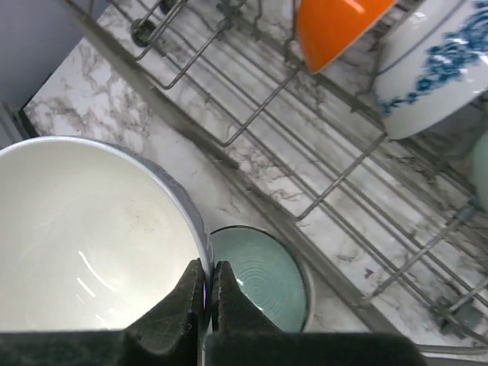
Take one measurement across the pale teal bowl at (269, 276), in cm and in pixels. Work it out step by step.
Real span ≈ 9.3 cm
Opposite edges: (225, 227), (307, 316)
Span in the image = √((307 - 225)² + (316 - 227)²) = 121 px
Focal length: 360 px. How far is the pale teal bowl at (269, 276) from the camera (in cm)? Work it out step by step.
Depth = focal length × real span / span in the image = 360 × 9.3 / 121 = 27.7 cm
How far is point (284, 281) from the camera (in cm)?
28.9
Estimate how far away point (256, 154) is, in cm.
38.5
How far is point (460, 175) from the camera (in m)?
0.300
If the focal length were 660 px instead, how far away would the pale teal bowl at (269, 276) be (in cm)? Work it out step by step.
Depth = focal length × real span / span in the image = 660 × 9.3 / 121 = 50.7 cm
